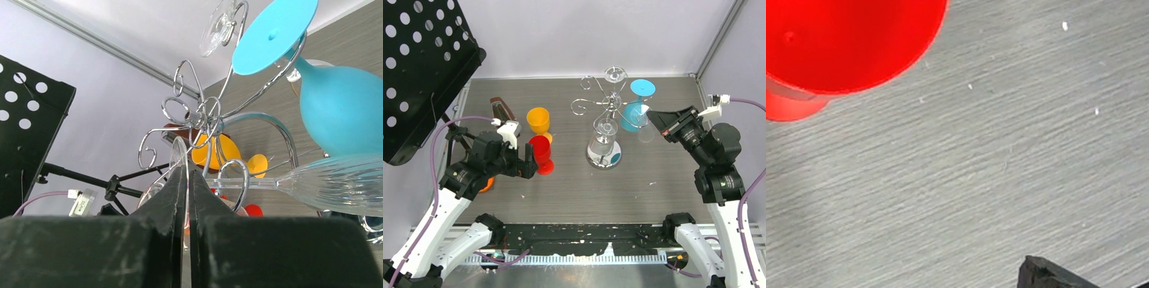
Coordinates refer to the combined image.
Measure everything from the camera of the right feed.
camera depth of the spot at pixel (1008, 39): 388 mm
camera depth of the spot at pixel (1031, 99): 393 mm
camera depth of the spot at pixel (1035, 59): 396 mm
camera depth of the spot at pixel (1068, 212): 401 mm
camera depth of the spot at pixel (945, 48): 370 mm
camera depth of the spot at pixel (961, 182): 371 mm
